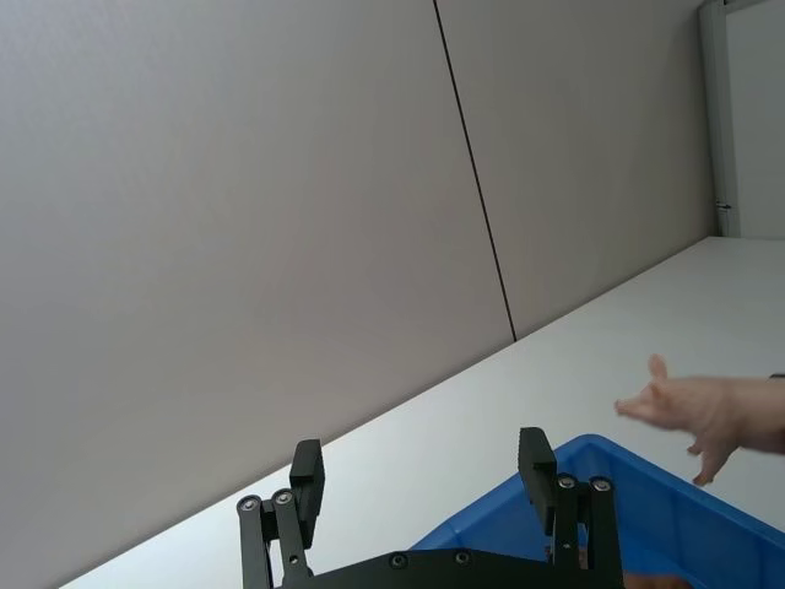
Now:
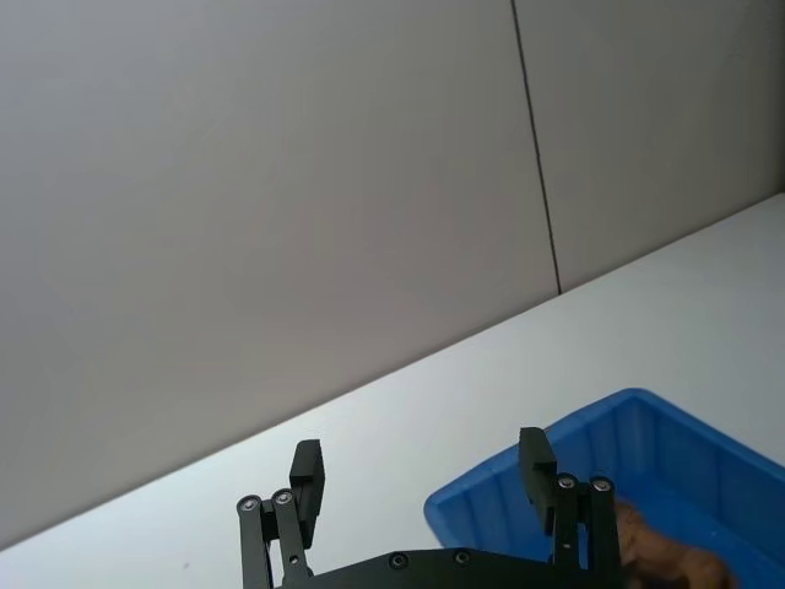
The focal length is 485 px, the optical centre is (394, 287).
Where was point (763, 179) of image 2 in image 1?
[688, 227]
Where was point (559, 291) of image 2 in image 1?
[515, 338]
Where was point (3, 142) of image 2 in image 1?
out of view
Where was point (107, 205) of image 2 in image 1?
[42, 272]
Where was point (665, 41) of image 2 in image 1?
[590, 105]
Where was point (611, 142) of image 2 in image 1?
[549, 197]
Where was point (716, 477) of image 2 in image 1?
[673, 521]
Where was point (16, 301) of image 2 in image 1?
out of view
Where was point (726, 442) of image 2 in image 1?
[678, 484]
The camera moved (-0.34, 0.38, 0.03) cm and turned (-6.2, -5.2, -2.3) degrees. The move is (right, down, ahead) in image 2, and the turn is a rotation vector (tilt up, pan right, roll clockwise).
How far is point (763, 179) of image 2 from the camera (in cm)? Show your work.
In image 1: (688, 227)
Lens distortion: small
With the camera's turn undone = (688, 227) rotated by (6.2, 5.2, 2.3) degrees = (762, 181)
Parallax in y = 181 - 179 = 2 px, too small to triangulate
Depth ≈ 75.6 cm
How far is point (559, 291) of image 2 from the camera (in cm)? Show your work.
In image 1: (515, 338)
Lens distortion: small
With the camera's turn undone = (515, 338) rotated by (6.2, 5.2, 2.3) degrees = (561, 292)
Parallax in x = 561 - 559 = 2 px, too small to triangulate
Depth ≈ 65.7 cm
